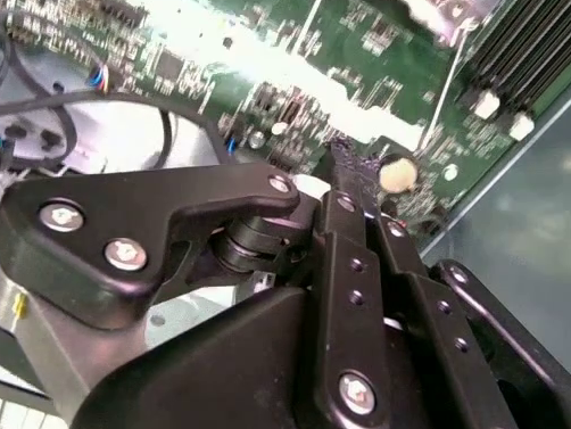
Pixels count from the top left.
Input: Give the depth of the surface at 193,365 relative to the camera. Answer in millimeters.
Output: 63
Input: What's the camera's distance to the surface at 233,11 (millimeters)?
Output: 194
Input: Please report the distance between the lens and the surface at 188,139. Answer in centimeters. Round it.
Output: 25
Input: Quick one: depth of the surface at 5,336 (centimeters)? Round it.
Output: 8
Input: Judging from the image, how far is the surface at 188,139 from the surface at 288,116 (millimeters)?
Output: 68
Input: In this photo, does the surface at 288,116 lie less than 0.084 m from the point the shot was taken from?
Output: no
